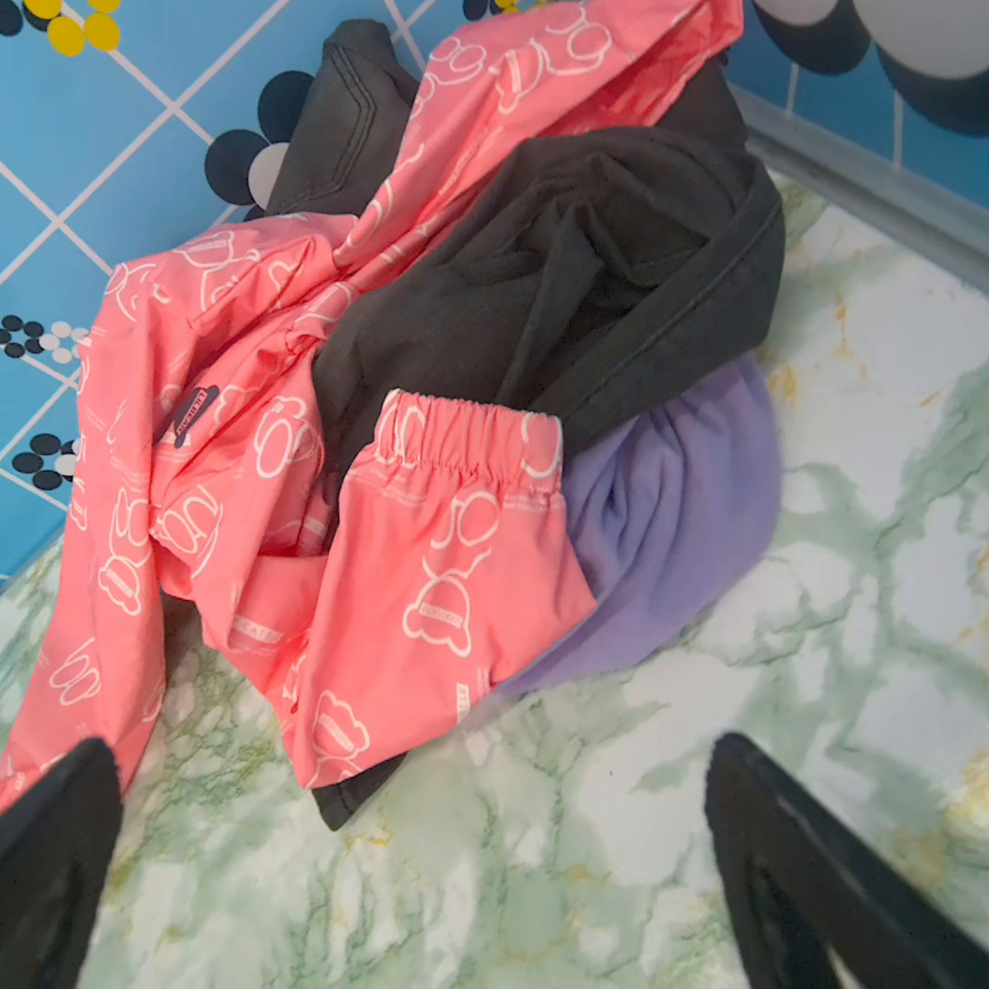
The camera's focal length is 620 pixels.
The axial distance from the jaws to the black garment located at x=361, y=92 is 39.9 centimeters.
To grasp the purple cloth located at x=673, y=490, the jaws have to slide right.
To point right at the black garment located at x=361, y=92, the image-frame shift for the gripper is up.
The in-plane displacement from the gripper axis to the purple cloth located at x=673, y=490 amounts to 10.9 centimeters to the right and 5.1 centimeters down.
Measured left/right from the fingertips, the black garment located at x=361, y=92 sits 2.3 centimeters to the left.
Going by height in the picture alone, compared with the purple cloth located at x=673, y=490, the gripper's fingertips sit lower.
